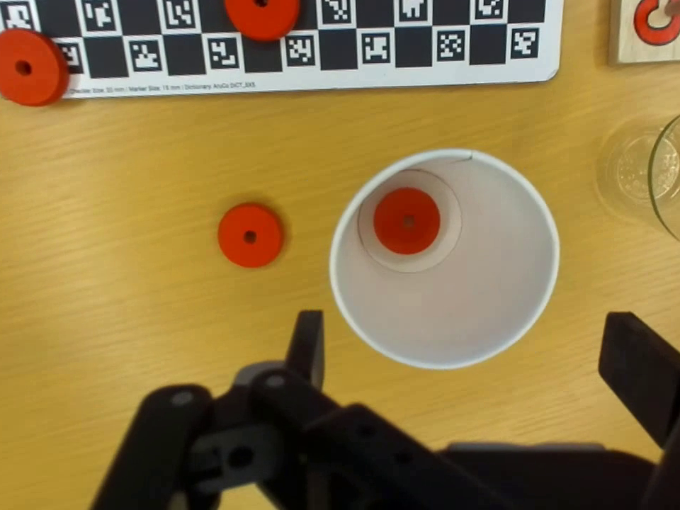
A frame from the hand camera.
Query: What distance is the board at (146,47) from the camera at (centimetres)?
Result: 26.8 centimetres
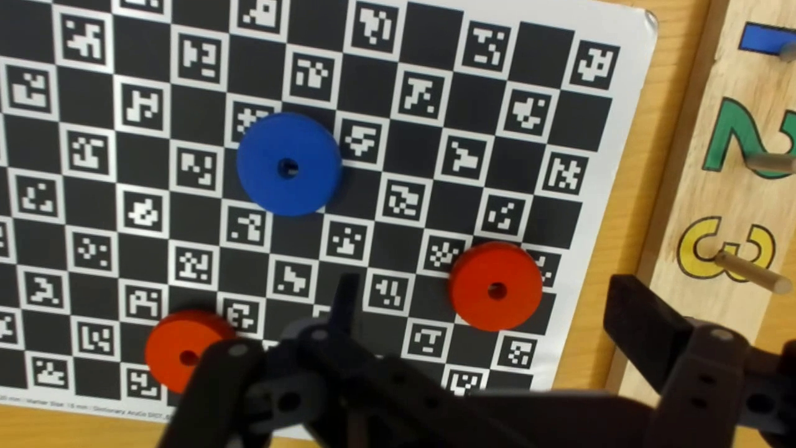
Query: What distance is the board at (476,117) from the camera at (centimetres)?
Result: 16.9 centimetres
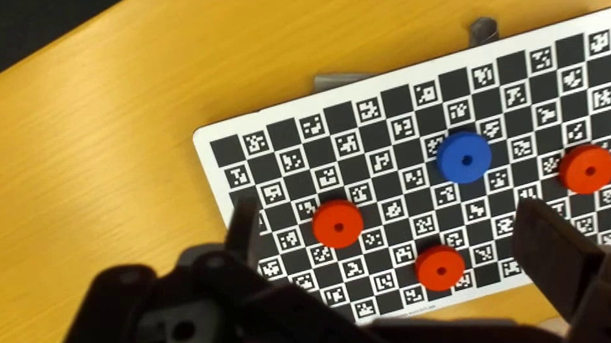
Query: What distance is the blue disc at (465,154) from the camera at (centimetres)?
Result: 33.3 centimetres
